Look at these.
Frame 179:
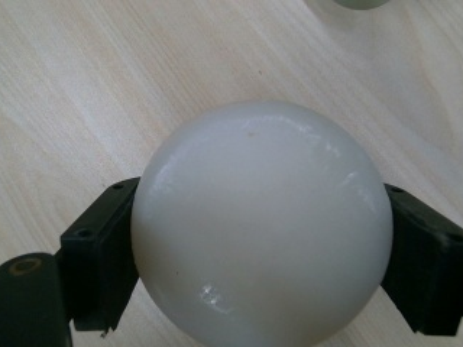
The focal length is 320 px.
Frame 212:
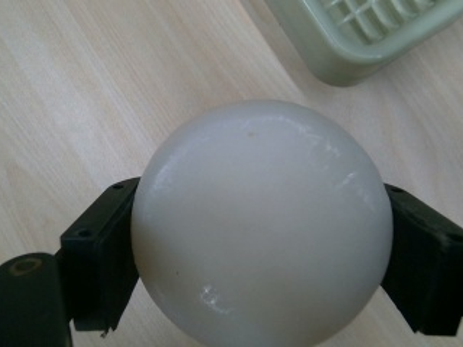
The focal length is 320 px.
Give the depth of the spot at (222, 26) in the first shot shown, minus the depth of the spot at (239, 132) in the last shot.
7.5 cm.
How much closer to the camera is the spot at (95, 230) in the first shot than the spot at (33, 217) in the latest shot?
10.5 cm.
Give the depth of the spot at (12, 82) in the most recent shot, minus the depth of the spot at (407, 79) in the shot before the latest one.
2.2 cm.
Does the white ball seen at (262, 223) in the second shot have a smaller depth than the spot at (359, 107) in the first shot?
Yes.
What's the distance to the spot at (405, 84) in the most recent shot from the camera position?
About 16.2 cm.
